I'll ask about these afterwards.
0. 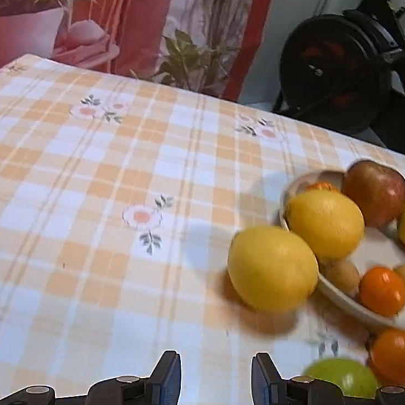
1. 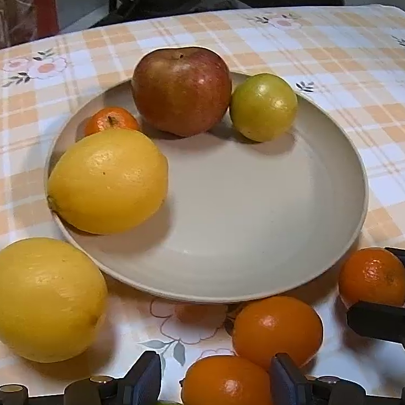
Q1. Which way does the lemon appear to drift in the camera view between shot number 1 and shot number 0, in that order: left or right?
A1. Right

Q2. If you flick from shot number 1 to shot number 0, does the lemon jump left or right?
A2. Right

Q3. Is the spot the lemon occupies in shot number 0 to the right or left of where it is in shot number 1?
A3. Right

